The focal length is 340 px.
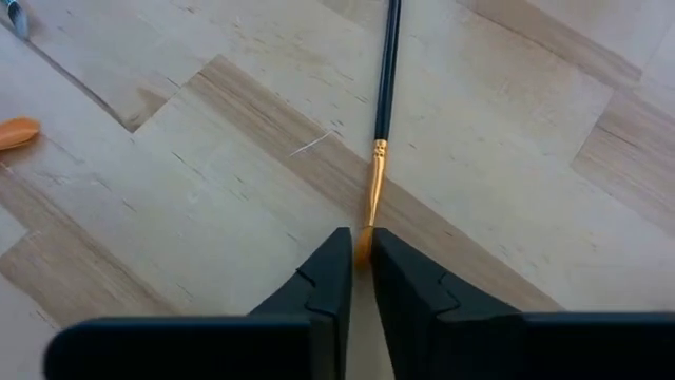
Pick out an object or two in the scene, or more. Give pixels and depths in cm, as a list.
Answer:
- paintbrush (385, 78): 12.9 cm
- table (159, 201): 11.4 cm

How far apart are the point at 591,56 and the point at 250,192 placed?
14.3cm

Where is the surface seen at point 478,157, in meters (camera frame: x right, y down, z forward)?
(0.051, -0.010, 0.123)

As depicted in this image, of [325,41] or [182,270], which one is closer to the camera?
[182,270]

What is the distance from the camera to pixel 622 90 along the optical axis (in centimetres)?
13.3

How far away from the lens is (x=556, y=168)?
12.3cm

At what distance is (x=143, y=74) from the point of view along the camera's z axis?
12.6 cm

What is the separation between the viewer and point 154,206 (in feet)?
0.371

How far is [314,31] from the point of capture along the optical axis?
0.442ft

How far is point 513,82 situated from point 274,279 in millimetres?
114

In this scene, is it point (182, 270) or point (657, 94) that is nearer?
point (182, 270)

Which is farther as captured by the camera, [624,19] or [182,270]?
[624,19]

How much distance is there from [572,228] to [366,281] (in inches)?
2.88

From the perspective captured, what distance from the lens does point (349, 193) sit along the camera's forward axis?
0.117 m

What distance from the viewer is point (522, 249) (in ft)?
0.374

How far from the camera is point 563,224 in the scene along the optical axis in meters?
0.117

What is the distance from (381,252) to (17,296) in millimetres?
111

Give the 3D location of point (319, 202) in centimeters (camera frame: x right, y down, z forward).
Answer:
(-0.6, 0.5, 11.6)
